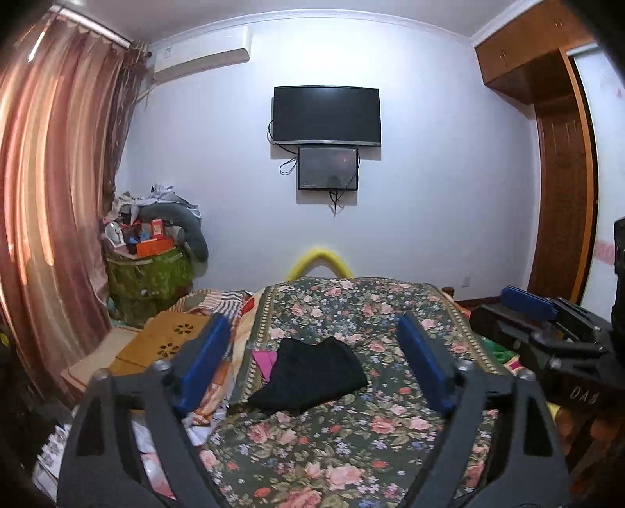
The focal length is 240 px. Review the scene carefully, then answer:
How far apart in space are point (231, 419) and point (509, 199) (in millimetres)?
2436

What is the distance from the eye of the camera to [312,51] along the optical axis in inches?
52.68

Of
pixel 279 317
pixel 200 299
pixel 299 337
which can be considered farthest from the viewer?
pixel 200 299

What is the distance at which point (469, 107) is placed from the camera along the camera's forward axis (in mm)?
1416

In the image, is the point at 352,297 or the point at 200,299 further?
the point at 200,299

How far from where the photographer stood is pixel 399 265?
1.740 m

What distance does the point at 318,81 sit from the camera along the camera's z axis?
55.51 inches

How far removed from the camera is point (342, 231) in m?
1.679

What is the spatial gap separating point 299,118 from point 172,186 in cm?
106.3

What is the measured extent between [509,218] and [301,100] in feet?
6.590

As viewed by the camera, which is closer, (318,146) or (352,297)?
(352,297)

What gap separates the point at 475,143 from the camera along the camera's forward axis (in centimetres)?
149.5

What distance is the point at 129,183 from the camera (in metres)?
1.569

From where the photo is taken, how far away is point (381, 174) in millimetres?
1578

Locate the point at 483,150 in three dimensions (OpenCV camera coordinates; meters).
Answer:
(1.417, -0.851, 1.504)

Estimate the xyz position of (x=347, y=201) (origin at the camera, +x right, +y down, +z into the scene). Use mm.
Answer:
(228, -350, 1628)

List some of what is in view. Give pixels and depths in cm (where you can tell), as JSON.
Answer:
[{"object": "curtain", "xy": [47, 195]}, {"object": "TV", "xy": [326, 115], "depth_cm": 142.1}, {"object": "pink cloth", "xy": [266, 362], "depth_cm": 59.8}, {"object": "floral bedspread", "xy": [352, 442], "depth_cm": 30.4}]

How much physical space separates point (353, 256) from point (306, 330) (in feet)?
3.361
